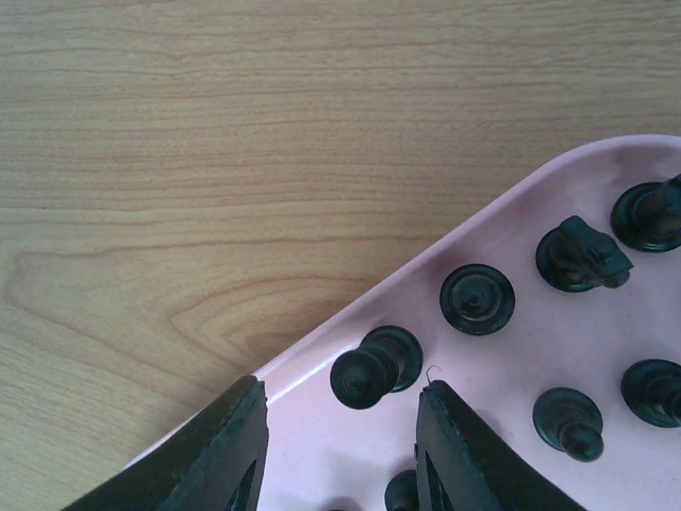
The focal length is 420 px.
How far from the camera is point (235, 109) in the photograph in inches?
6.04

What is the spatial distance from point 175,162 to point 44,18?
11.1 cm

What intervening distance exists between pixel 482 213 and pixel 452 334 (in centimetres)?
3.5

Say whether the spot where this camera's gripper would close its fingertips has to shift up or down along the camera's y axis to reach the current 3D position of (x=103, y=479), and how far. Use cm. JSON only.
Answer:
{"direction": "down", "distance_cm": 5.2}

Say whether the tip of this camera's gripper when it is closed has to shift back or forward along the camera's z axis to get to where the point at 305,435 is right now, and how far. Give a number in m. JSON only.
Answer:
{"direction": "forward", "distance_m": 0.034}

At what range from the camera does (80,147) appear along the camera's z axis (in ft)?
0.583

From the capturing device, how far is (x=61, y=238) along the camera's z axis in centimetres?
17.6

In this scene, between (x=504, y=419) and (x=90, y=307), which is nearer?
(x=504, y=419)

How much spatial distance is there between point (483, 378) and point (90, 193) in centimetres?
16.6

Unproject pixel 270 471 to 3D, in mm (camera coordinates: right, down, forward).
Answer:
(-22, 69, 132)

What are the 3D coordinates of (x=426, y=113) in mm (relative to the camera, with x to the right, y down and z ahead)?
(27, -44, 130)

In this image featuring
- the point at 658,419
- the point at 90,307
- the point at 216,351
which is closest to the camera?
the point at 658,419

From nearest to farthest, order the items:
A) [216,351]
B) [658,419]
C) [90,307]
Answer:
1. [658,419]
2. [216,351]
3. [90,307]

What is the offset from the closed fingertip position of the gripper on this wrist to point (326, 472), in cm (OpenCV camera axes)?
(-0.6, 3.2, 3.1)

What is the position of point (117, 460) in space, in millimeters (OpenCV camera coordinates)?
(-84, 77, 155)

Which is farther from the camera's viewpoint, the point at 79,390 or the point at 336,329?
the point at 79,390

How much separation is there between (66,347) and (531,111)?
0.192 meters

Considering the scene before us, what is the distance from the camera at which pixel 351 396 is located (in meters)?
0.087

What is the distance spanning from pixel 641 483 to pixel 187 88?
190 mm

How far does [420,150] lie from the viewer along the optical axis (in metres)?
0.129

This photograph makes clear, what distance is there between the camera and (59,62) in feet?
0.615

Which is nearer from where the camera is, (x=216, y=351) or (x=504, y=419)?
(x=504, y=419)

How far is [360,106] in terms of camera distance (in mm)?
137

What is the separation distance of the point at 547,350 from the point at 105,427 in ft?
0.520

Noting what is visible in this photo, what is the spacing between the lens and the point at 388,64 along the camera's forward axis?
0.136 meters

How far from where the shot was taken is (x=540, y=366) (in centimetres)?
11.0

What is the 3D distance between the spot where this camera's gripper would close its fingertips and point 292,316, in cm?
4.8
